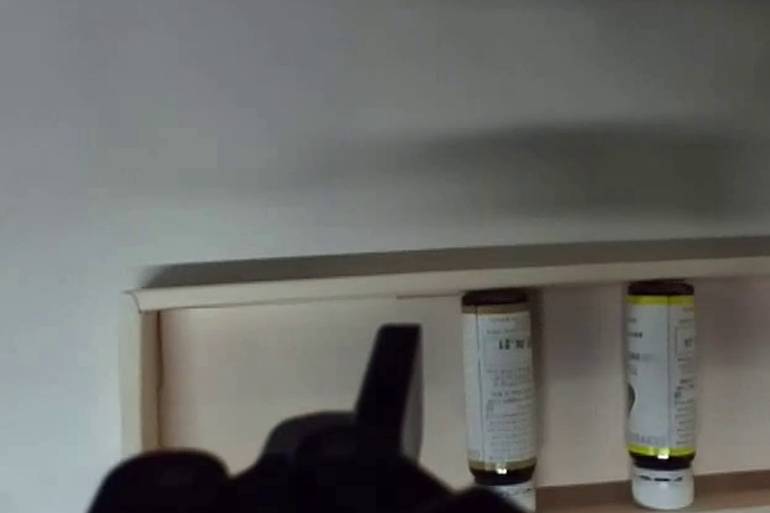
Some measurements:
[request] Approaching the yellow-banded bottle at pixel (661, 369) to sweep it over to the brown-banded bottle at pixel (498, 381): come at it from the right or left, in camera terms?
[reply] Right
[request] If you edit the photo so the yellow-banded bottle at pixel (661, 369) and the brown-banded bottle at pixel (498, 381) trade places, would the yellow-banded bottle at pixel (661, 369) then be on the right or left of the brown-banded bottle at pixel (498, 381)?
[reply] Left
